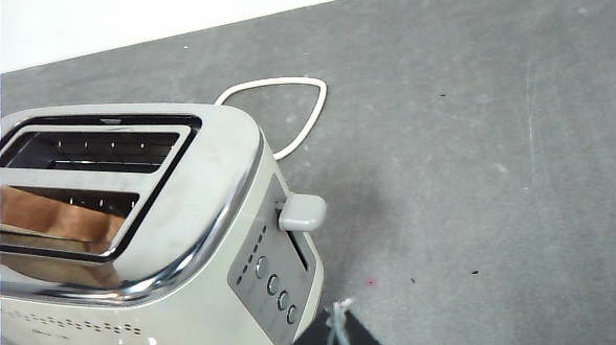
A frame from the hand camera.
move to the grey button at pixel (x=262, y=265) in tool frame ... 5.0 cm to the left; 5.6 cm down; 15.0 cm forward
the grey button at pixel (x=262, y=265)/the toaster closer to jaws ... The toaster
